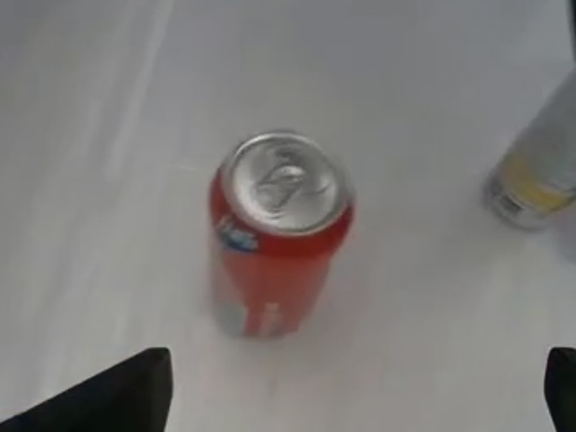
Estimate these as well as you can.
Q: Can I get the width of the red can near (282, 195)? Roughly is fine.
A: 57 millimetres
